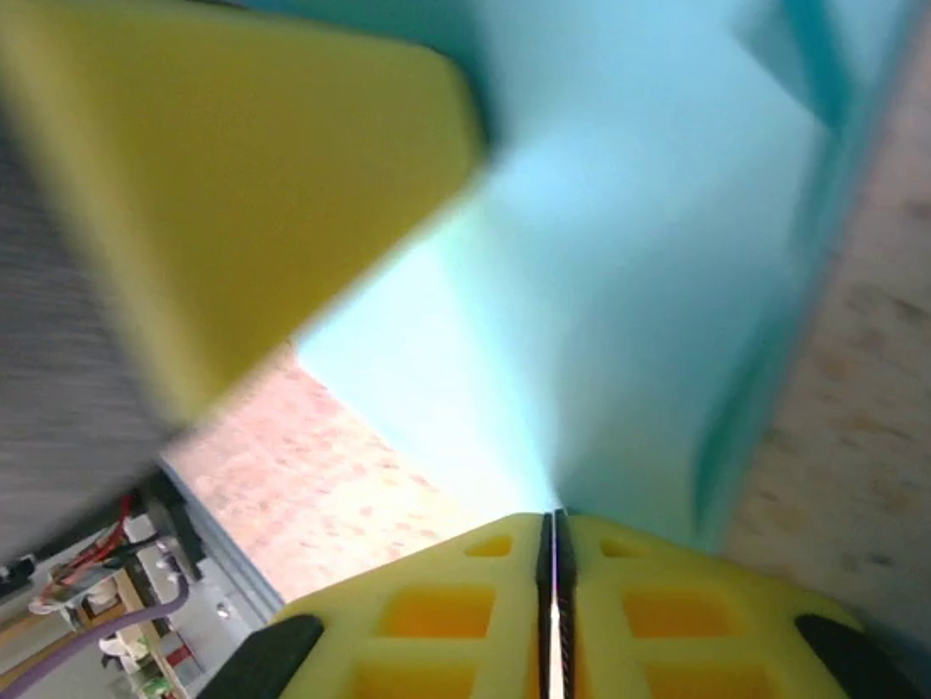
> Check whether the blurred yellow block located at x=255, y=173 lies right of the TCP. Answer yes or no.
No
